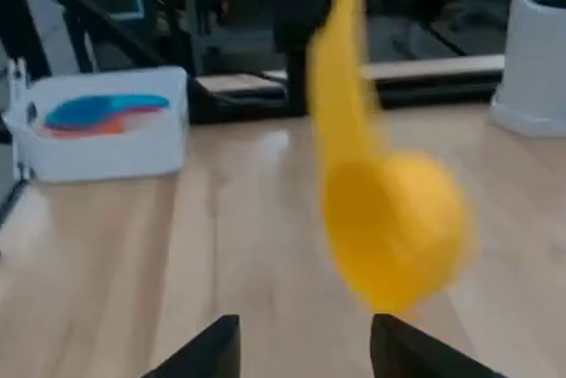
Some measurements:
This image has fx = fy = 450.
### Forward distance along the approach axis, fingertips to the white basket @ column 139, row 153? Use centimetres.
40 cm.

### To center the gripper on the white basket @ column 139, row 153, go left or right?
Left.

